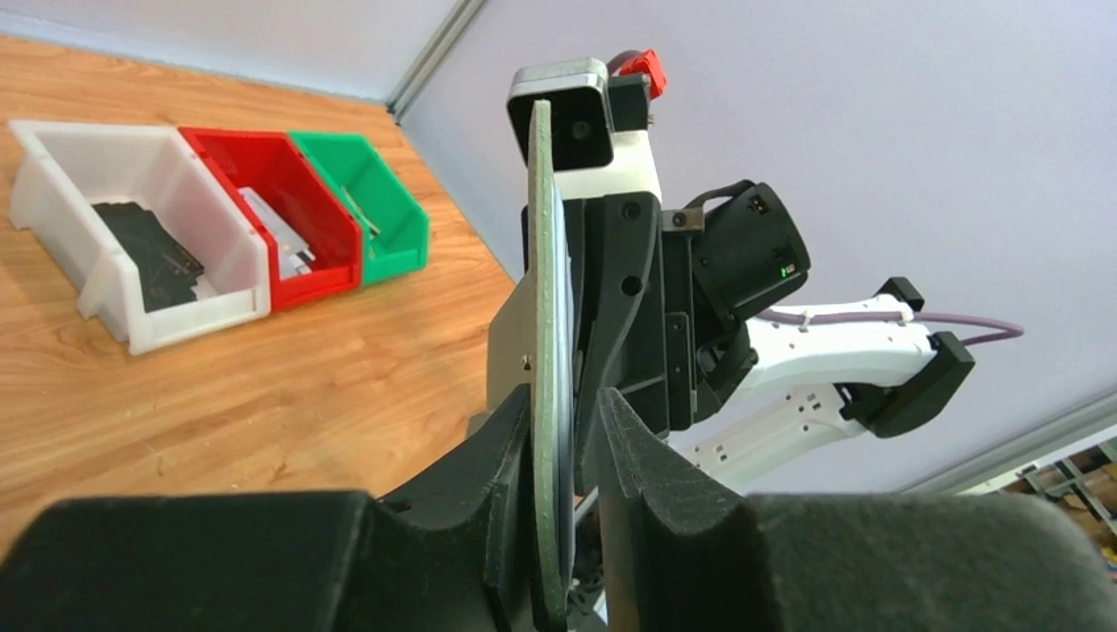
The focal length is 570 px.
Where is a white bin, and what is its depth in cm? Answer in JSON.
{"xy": [95, 163], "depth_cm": 46.4}
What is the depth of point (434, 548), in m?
0.047
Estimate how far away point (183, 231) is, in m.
0.514
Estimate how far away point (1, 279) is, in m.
0.409
